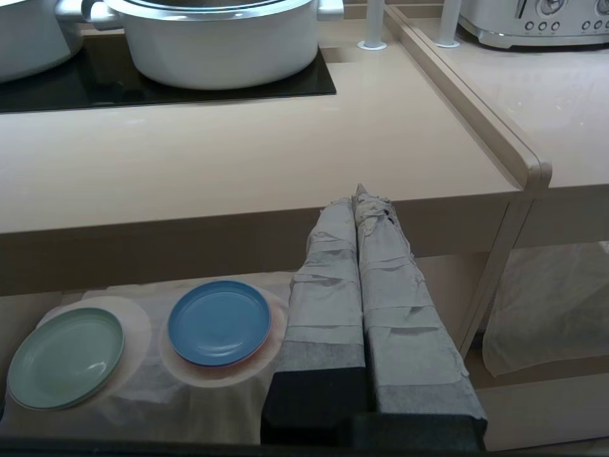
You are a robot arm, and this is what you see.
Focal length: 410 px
Which one is less deep in the scene, the point at (x=107, y=160) or the point at (x=104, y=431)?
point at (x=107, y=160)
Judging by depth only, is the green plate at (x=66, y=357) nearer to the viewer than the point at (x=21, y=166)?
no
how far away is the point at (x=420, y=70) from the blue plate at (x=219, y=322)
Use centimeters. Round it. Leave out the unit.
58
Need depth of the point at (x=73, y=377) from the camera. Use centimeters. Round it. Leave out the unit.
71
Find the depth of the blue plate at (x=219, y=322). Use centimeters. Round it. Leave out the unit.
78
How far away from the viewer does the point at (x=420, y=70) sit (centimeters)? Round it. Leave out the unit.
67
